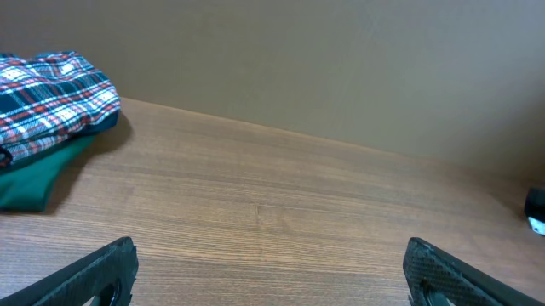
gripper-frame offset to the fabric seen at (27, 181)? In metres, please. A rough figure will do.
0.25 metres to the left, then 0.08 metres down, then 0.17 metres forward
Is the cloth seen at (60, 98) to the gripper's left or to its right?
left
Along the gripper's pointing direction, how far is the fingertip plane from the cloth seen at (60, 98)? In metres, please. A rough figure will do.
around 0.28 metres
